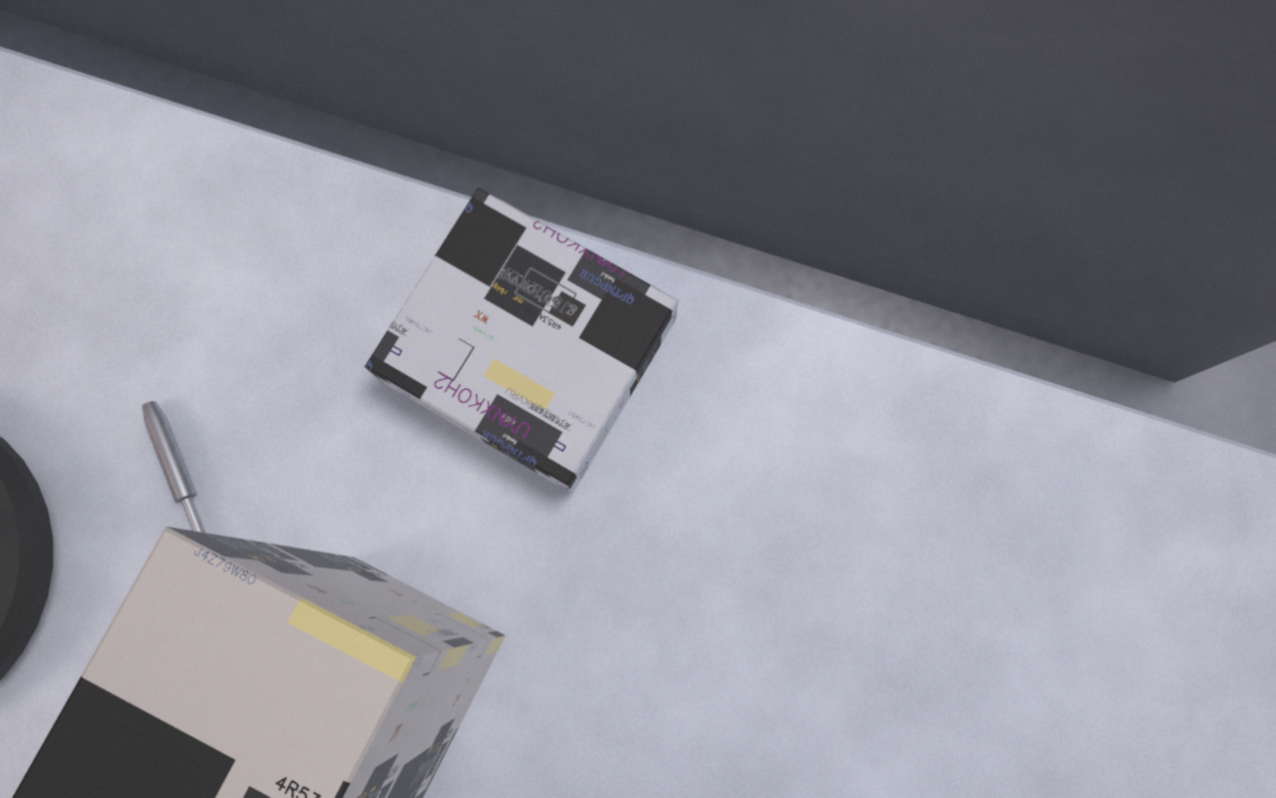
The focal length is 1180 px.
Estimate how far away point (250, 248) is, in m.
0.43
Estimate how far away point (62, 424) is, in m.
0.42
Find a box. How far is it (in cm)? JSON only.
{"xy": [524, 339], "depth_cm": 39.6}
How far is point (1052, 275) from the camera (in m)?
1.02
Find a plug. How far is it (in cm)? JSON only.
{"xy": [171, 462], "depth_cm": 41.1}
